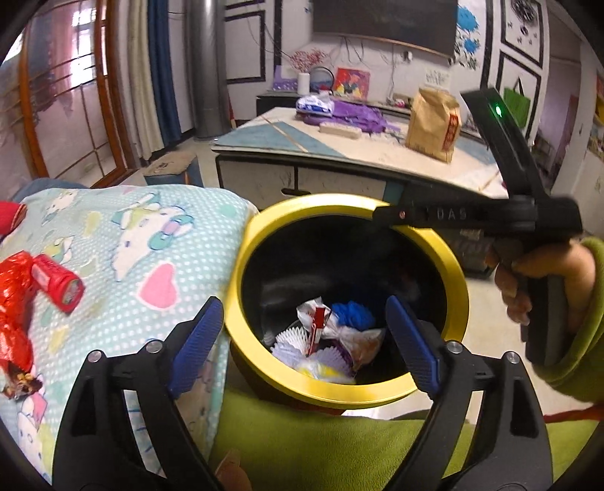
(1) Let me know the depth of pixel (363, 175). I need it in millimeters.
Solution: around 674 mm
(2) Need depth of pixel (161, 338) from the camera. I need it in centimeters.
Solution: around 11.3 cm
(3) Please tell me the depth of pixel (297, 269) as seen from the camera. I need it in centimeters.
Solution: around 36.9 cm
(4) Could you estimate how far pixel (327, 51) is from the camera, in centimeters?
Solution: around 155.1 cm
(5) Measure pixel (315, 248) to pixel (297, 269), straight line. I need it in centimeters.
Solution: around 4.5 cm
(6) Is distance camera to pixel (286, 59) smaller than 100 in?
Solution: yes
